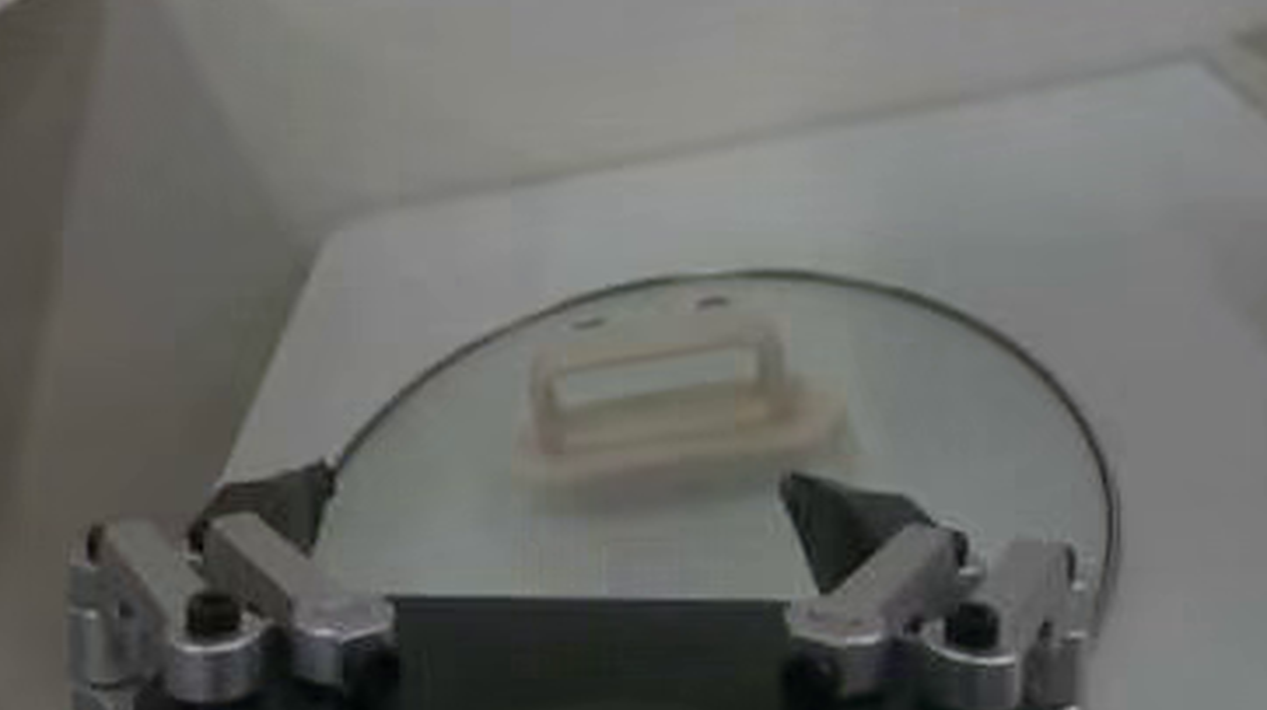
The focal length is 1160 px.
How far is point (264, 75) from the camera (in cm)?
64.7
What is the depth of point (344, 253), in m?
0.633
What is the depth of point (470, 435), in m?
0.454
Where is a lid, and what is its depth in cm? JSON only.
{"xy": [568, 470], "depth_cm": 38.6}
